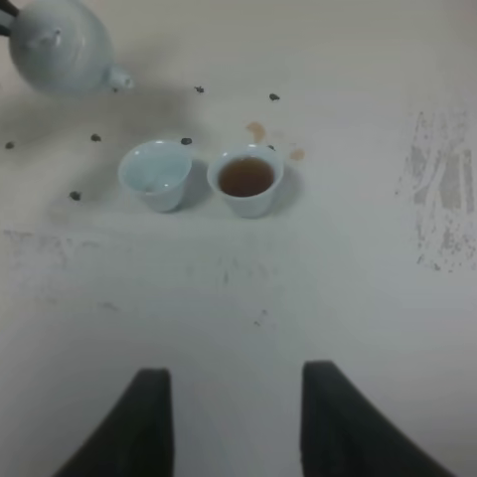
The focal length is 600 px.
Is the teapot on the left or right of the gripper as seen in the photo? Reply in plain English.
left
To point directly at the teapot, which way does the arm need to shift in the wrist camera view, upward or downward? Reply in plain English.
Direction: up.
